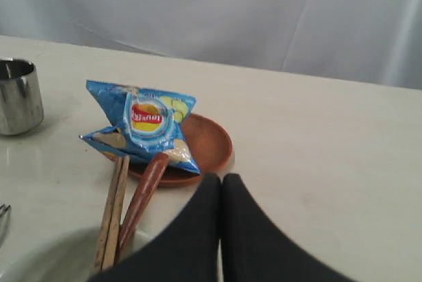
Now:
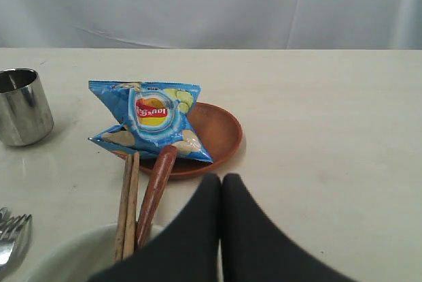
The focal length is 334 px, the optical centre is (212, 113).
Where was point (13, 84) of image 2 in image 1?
[9, 74]
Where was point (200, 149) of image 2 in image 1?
[189, 159]
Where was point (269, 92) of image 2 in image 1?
[261, 112]
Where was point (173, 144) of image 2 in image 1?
[164, 151]
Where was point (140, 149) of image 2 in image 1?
[130, 153]
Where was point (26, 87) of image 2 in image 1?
[22, 78]
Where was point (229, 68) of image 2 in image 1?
[225, 83]
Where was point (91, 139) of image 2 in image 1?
[82, 137]
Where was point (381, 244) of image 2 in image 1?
[357, 273]
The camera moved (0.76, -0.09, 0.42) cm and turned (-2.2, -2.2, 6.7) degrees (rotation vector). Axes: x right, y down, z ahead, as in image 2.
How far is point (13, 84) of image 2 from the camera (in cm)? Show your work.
In image 1: (9, 74)
Lens distortion: small
Without the rotation = (9, 74) rotated by (2.2, 2.2, -6.7) degrees = (22, 85)
Disparity in x = 22 - 13 = 9 px, too small to triangulate
Depth ≈ 42.6 cm
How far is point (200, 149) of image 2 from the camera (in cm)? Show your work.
In image 1: (189, 159)
Lens distortion: small
Without the rotation = (189, 159) rotated by (2.2, 2.2, -6.7) degrees = (207, 148)
Disparity in x = 207 - 200 = 7 px, too small to triangulate
Depth ≈ 37.3 cm
